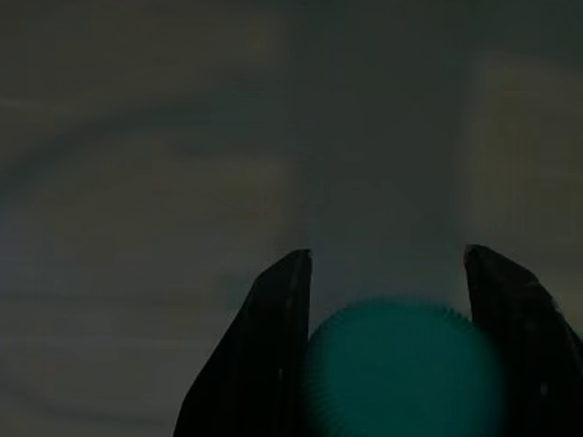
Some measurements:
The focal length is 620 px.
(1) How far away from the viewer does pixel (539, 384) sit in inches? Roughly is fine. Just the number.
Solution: 3
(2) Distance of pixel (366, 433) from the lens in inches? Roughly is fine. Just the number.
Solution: 3
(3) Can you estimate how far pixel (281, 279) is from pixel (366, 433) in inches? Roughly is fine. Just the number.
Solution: 1
